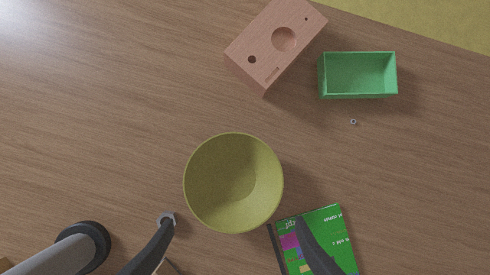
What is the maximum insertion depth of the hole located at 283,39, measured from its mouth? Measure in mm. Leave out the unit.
13

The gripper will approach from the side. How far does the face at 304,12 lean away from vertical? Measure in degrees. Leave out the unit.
90

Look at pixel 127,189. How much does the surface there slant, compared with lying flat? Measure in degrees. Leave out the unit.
0

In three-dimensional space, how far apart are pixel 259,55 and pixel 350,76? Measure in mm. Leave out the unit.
203

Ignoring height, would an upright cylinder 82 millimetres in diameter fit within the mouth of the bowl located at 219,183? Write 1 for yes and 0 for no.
1

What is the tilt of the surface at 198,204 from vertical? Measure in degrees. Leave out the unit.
39

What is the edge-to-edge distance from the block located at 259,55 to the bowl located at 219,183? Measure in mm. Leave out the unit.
80

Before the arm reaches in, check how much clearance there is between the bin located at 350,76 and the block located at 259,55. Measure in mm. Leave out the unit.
29

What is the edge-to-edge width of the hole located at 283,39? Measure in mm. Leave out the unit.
45

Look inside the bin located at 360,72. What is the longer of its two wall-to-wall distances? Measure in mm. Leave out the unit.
135

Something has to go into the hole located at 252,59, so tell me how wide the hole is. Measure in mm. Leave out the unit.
15

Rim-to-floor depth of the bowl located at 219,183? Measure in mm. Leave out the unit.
45

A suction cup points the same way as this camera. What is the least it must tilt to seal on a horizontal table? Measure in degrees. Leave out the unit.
5

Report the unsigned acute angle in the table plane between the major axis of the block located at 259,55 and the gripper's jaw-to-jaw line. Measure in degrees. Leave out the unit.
47

